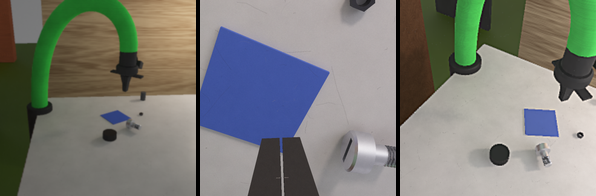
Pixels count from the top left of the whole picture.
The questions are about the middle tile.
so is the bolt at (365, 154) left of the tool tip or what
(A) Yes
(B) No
(B)
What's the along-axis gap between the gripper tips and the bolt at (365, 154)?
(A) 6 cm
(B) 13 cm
(A)
